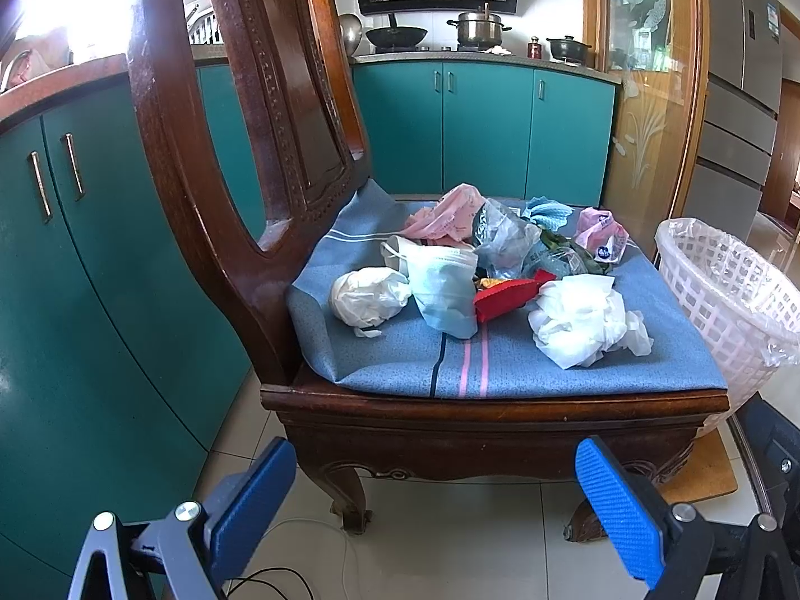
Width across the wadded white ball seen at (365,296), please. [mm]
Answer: 62mm
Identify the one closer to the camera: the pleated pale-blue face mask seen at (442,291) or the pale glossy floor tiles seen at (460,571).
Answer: The pleated pale-blue face mask
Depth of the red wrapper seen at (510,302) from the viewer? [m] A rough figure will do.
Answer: 0.26m
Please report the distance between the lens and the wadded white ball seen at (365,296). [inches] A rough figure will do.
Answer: 11in
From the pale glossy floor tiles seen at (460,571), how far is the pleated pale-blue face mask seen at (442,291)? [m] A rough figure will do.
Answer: 0.48m
